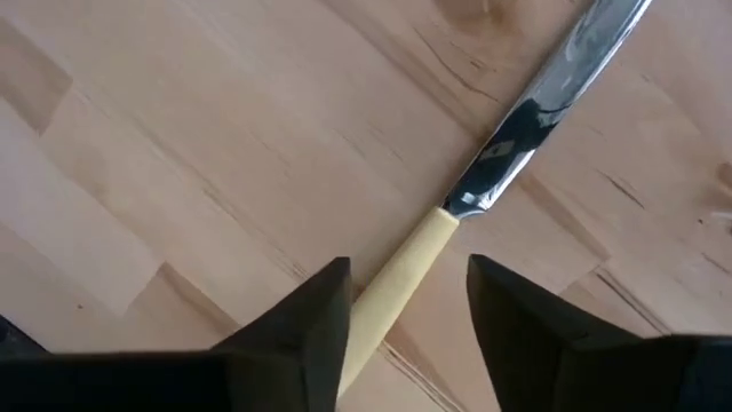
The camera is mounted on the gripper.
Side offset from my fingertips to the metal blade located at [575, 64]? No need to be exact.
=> That's 52 millimeters to the right.
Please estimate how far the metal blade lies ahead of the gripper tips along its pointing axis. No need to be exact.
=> 26 millimeters or so.
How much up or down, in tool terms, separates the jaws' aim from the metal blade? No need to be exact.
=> Looks like 57 millimeters up.
